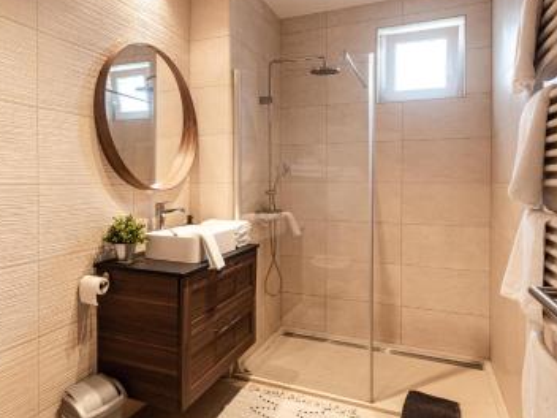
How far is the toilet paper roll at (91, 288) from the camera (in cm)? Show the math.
Opposite edges: (77, 288), (108, 288)
Actual span ≈ 13.7 cm
Span in pixels = 108 - 77 = 31 px
Focal length ≈ 390 px
Depth = focal length · actual span / span in pixels = 390 · 13.7 / 31 = 172.4 cm
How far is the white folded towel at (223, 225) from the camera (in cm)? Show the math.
Opposite edges: (200, 224), (252, 225)
Actual span ≈ 30.3 cm
Span in pixels = √((252 - 200)² + (225 - 224)²) = 52 px
Depth = focal length · actual span / span in pixels = 390 · 30.3 / 52 = 227.2 cm
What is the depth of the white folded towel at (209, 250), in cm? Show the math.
Opposite edges: (203, 227), (219, 270)
Actual span ≈ 21.7 cm
Span in pixels = √((219 - 203)² + (270 - 227)²) = 46 px
Depth = focal length · actual span / span in pixels = 390 · 21.7 / 46 = 184.0 cm
